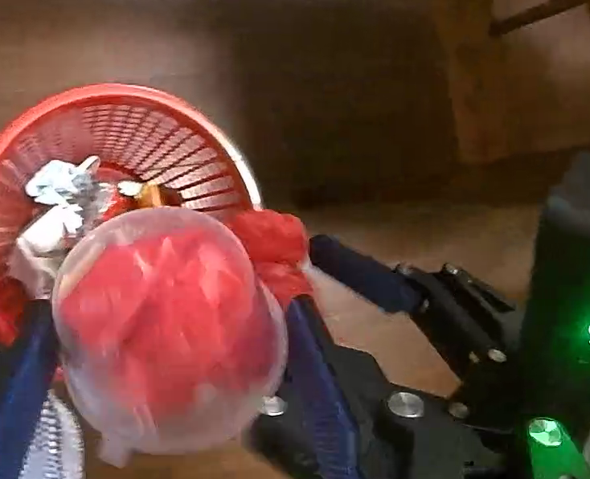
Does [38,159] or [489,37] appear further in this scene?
[38,159]

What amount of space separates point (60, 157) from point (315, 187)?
0.300 meters

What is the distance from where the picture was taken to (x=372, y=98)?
62.7 centimetres

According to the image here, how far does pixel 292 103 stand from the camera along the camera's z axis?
57.0 centimetres

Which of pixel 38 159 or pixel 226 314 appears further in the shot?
pixel 38 159

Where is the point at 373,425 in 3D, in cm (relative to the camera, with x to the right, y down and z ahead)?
(1.5, 3.2, 8.2)

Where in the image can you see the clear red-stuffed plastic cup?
(170, 335)

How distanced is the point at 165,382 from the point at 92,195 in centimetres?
33.3

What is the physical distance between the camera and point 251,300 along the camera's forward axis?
0.102 metres

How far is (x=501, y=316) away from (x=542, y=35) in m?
0.186

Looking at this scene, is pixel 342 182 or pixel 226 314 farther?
pixel 342 182

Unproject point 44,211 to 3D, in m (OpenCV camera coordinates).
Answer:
(-0.215, -0.021, 0.388)

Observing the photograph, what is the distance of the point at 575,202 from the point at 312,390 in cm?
6.8

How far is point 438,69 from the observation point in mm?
686

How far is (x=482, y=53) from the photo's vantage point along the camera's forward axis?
0.314 metres

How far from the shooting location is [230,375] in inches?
3.87

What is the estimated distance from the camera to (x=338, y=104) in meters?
0.601

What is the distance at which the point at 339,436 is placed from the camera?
0.270ft
